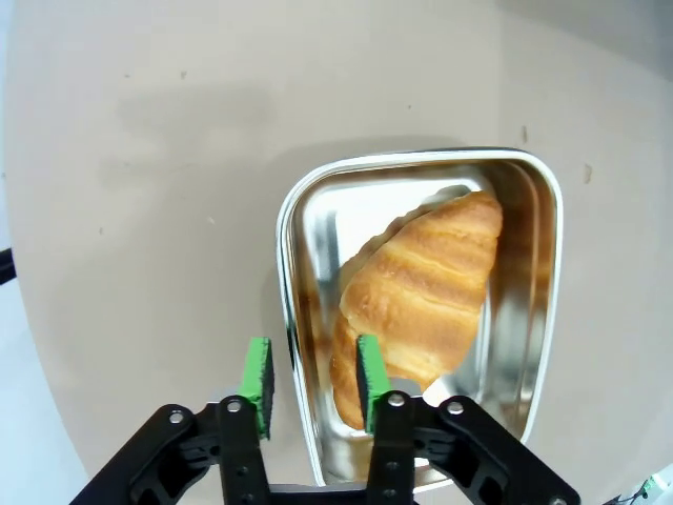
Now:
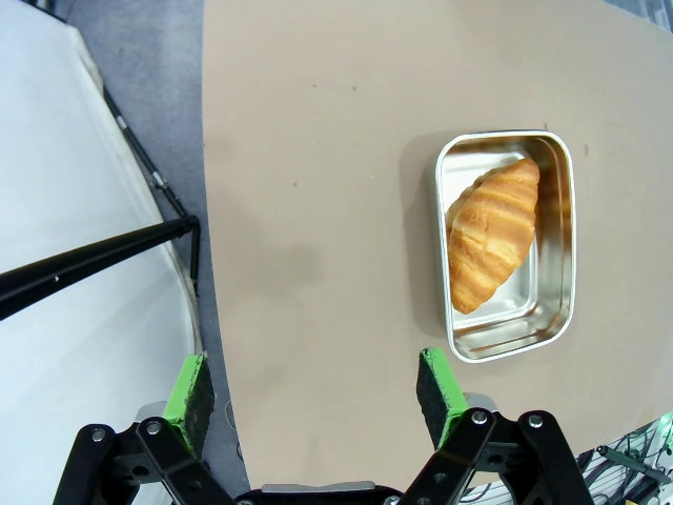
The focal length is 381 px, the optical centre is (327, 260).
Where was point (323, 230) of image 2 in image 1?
[145, 297]
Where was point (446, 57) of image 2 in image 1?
[350, 12]
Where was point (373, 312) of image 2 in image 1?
hidden
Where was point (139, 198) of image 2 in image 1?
hidden
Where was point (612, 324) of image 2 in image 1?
[590, 409]
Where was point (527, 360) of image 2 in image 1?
hidden
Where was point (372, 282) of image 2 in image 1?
[223, 370]
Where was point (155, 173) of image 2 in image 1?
hidden
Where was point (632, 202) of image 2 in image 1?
[643, 250]
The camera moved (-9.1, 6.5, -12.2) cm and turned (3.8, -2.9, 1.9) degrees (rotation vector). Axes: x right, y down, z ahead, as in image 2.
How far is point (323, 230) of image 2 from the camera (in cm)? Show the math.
Match in image 1: (145, 297)
Lens distortion: too large to triangulate
Depth: about 33.2 cm
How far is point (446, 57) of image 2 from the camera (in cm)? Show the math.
Match in image 1: (350, 12)
Lens distortion: too large to triangulate
Depth: about 30.3 cm
